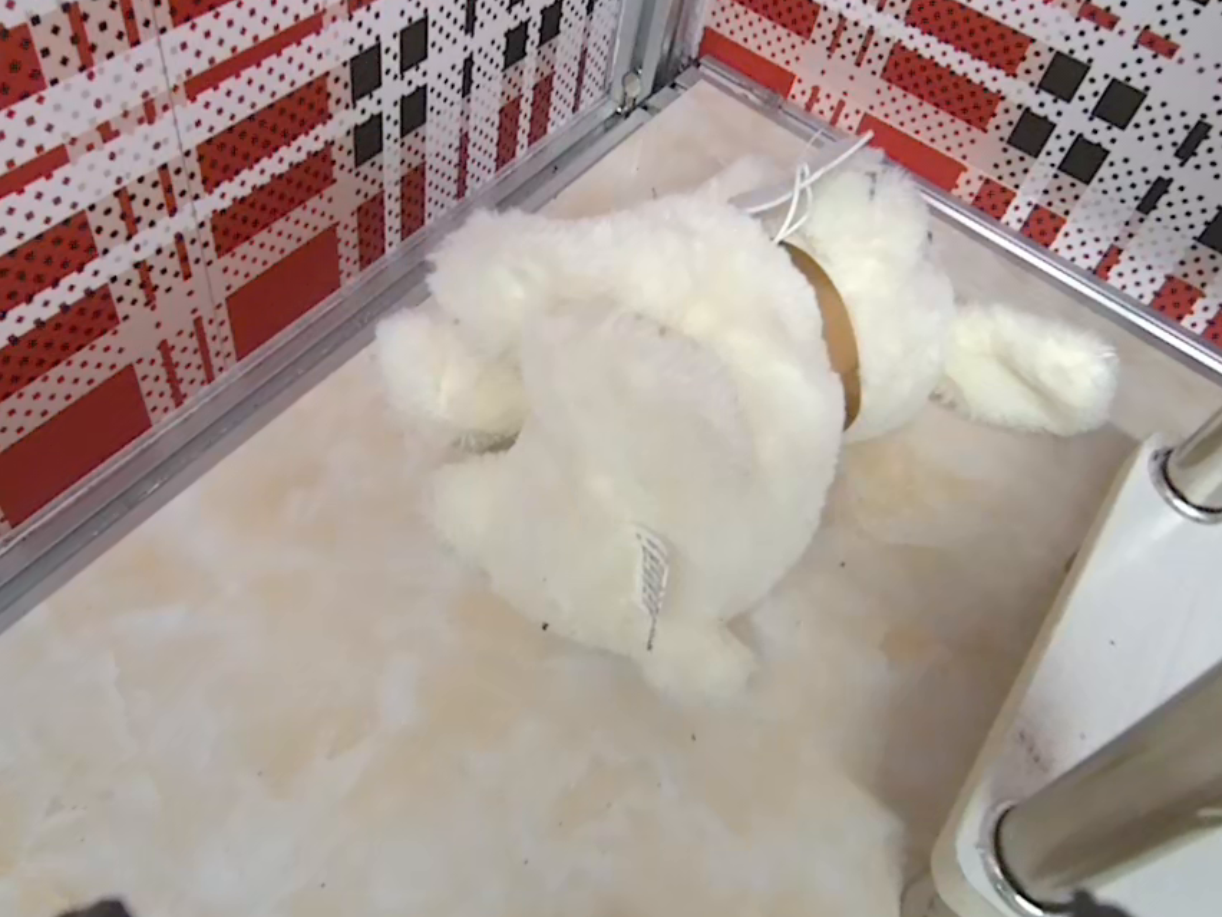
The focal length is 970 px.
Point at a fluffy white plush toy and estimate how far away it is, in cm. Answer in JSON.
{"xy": [638, 363], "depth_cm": 27.9}
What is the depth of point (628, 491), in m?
0.278
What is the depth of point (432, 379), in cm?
34.9
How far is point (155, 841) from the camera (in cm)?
29.5
